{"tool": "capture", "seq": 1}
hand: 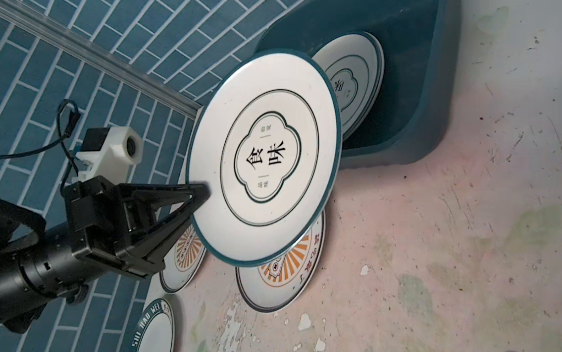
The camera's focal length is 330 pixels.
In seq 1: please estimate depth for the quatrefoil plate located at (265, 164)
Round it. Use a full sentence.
The distance between the lens and the quatrefoil plate located at (265, 164) is 0.30 m.

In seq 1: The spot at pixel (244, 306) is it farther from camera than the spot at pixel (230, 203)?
Yes

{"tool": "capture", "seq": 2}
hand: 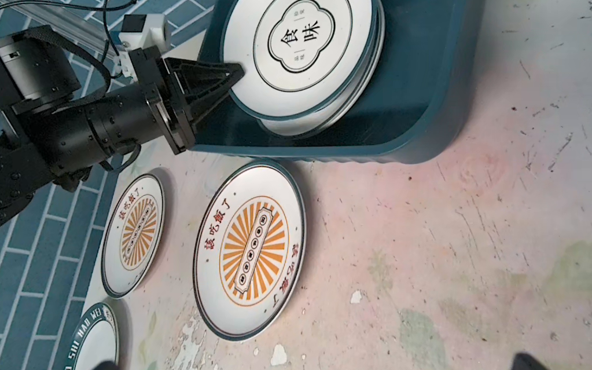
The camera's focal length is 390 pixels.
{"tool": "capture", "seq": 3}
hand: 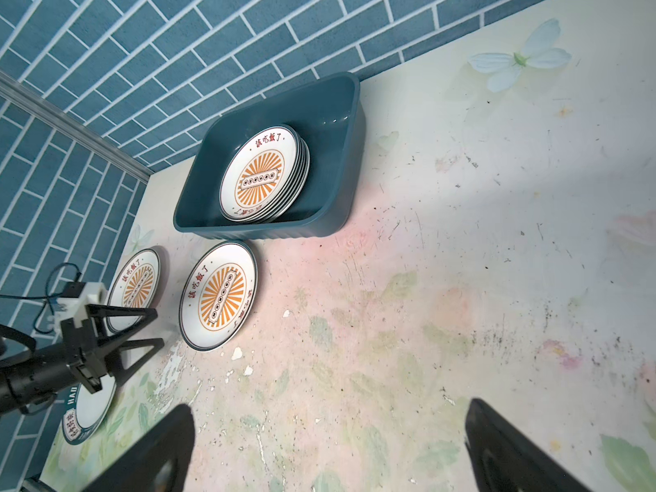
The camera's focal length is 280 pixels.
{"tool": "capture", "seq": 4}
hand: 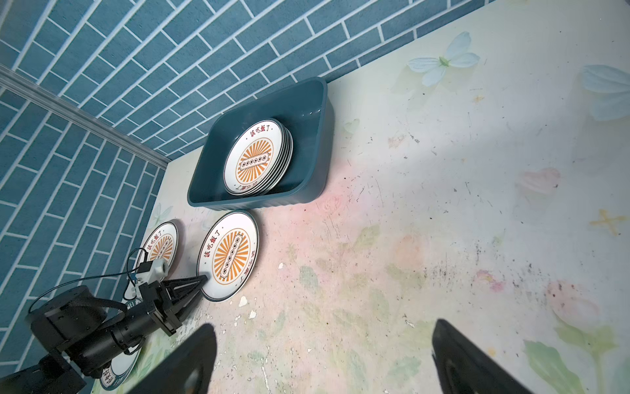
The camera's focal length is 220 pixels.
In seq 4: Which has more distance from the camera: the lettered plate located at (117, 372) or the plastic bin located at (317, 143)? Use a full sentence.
Measured from the camera, the farther of the plastic bin located at (317, 143) and the lettered plate located at (117, 372) is the lettered plate.

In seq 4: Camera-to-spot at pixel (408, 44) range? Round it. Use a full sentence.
The range from the camera to the spot at pixel (408, 44) is 0.46 m.

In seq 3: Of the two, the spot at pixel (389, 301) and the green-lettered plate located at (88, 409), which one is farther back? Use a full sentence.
Of the spot at pixel (389, 301) and the green-lettered plate located at (88, 409), the one farther from the camera is the green-lettered plate located at (88, 409).

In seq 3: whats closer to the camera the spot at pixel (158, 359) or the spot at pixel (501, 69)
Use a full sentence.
Checking the spot at pixel (158, 359) against the spot at pixel (501, 69), the one with less depth is the spot at pixel (501, 69).

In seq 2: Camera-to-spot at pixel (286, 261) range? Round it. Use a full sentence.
The distance from the camera to the spot at pixel (286, 261) is 0.40 m.

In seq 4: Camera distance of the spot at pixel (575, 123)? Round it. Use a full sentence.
Looking through the camera, the spot at pixel (575, 123) is about 0.27 m away.

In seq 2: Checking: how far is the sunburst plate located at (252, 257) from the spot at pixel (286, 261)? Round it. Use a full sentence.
The estimated distance from the spot at pixel (286, 261) to the sunburst plate located at (252, 257) is 0.06 m.

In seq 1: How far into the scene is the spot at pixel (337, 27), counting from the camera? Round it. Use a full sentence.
The distance from the camera to the spot at pixel (337, 27) is 0.51 m.

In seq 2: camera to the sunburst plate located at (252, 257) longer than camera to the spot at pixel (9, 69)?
Yes

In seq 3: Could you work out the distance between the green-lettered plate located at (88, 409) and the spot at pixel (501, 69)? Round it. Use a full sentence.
Going straight from the green-lettered plate located at (88, 409) to the spot at pixel (501, 69) covers 0.90 m.

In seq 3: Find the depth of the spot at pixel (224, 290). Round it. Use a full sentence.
The range from the camera to the spot at pixel (224, 290) is 0.48 m.

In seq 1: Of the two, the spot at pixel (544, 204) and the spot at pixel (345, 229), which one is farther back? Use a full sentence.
Comparing how far the spot at pixel (544, 204) and the spot at pixel (345, 229) are from the camera, the farther is the spot at pixel (345, 229).

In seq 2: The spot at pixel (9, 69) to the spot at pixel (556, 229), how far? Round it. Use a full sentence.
The spot at pixel (9, 69) and the spot at pixel (556, 229) sit about 0.43 m from each other.

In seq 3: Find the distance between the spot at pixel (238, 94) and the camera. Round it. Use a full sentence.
The spot at pixel (238, 94) sits 0.60 m from the camera.

